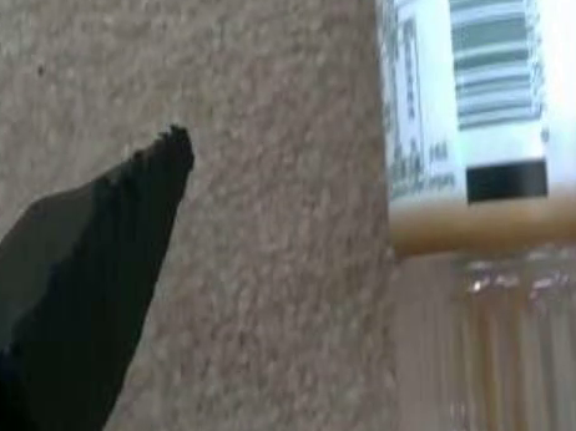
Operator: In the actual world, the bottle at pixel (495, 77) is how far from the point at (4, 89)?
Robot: 4.8 inches
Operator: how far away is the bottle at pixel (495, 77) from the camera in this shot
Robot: 3.9 inches
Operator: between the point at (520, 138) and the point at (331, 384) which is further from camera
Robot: The point at (331, 384)
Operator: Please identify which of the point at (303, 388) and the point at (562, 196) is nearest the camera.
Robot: The point at (562, 196)
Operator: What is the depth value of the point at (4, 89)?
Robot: 6.4 inches
